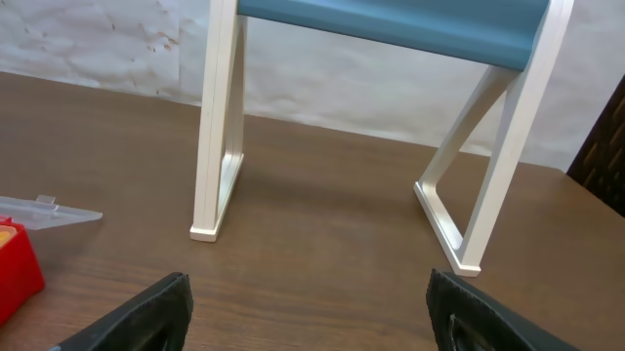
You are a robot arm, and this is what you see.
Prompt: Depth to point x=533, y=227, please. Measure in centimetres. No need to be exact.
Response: 47 centimetres or so.

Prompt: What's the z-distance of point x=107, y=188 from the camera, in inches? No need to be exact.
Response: Somewhere near 14 inches.

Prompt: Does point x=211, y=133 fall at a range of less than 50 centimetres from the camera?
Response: yep

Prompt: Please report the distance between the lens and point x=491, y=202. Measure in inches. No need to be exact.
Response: It's 13 inches away.

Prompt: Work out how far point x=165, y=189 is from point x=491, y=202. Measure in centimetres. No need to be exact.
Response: That's roughly 36 centimetres.

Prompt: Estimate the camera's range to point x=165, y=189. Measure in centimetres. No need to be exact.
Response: It's about 38 centimetres away.

